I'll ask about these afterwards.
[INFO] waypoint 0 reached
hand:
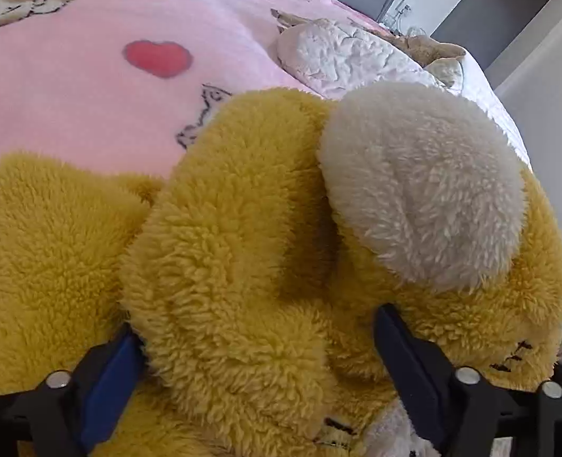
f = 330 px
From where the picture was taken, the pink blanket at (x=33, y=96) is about 8.0 inches away.
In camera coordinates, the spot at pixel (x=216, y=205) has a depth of 3.8 inches.
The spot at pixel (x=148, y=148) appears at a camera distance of 9.5 inches.
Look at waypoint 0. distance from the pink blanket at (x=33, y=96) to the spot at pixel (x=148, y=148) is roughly 4.8 inches
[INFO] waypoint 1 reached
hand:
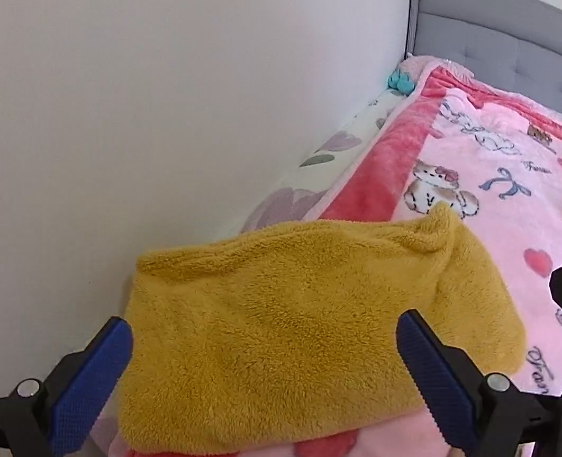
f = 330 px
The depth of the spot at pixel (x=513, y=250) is 20.8 inches.
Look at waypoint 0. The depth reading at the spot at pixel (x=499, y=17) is 77.6 inches.
